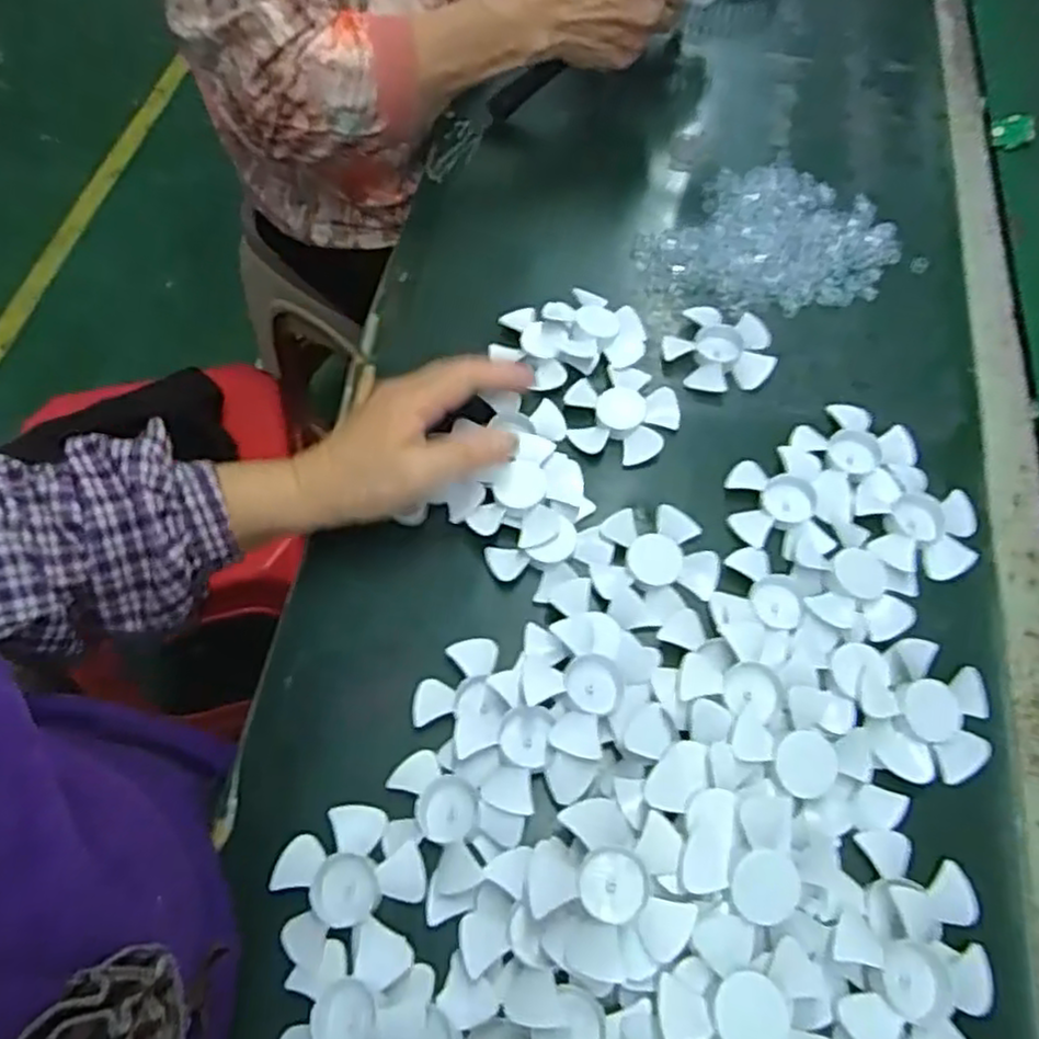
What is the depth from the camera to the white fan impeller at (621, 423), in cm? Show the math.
Edge pixels: (565, 406), (678, 406)
Real span across the view ~ 7.2 cm
Span in pixels = 678 - 565 = 113 px
Focal length ~ 770 px
Depth = focal length * real span / span in pixels = 770 * 7.2 / 113 = 49.1 cm
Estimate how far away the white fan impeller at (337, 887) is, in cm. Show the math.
Edge pixels: (375, 808), (375, 992)
Real span across the view ~ 8.6 cm
Span in pixels = 992 - 808 = 184 px
Depth = focal length * real span / span in pixels = 770 * 8.6 / 184 = 36.0 cm
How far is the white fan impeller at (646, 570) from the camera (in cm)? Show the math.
Edge pixels: (594, 588), (700, 529)
Real span across the view ~ 6.9 cm
Span in pixels = sqrt((700 - 594)**2 + (588 - 529)**2) = 121 px
Depth = focal length * real span / span in pixels = 770 * 6.9 / 121 = 43.9 cm
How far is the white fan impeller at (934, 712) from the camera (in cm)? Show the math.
Edge pixels: (919, 638), (919, 785)
Real span across the view ~ 7.4 cm
Span in pixels = 785 - 638 = 147 px
Depth = focal length * real span / span in pixels = 770 * 7.4 / 147 = 38.8 cm
